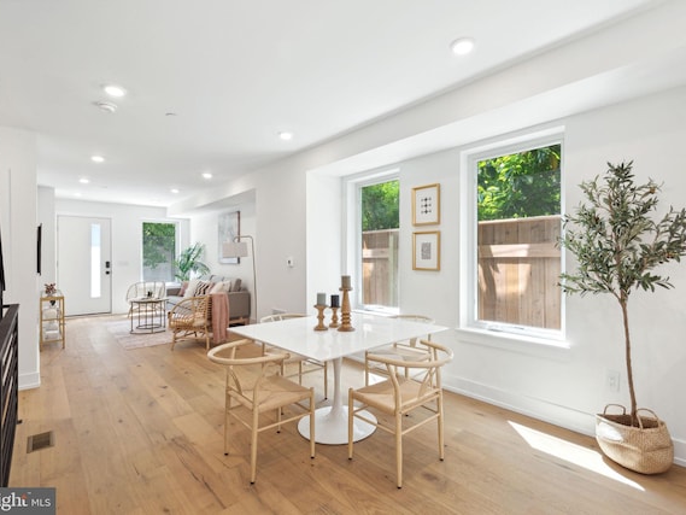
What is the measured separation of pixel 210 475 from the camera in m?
2.22

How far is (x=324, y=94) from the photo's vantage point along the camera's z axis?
296 centimetres

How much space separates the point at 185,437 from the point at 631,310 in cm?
314

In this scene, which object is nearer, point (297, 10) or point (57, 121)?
point (297, 10)

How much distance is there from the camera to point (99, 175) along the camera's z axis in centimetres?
578

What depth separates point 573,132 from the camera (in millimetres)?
2691

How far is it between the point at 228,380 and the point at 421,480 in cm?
131

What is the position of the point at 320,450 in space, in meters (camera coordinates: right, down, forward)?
(-0.15, 1.26, 2.48)

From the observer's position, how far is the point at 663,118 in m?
2.29

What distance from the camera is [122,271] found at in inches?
333

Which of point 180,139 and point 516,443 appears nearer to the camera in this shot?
point 516,443

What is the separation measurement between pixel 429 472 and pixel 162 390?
8.56 feet

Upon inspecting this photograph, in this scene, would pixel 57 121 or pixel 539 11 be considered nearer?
pixel 539 11

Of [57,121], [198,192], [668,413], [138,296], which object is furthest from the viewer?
[138,296]

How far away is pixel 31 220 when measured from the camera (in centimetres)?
377

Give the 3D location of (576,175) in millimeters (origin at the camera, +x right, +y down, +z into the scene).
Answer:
(1688, -590, 2667)

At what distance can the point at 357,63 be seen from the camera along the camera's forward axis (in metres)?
2.49

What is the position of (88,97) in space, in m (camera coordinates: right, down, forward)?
(-1.96, -1.24, 3.02)

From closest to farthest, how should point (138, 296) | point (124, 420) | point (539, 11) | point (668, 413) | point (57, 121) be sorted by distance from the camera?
point (539, 11)
point (668, 413)
point (124, 420)
point (57, 121)
point (138, 296)

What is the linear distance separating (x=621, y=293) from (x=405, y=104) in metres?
2.08

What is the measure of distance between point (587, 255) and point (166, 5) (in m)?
2.74

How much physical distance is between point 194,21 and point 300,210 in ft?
8.68

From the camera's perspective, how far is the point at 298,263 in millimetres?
4643
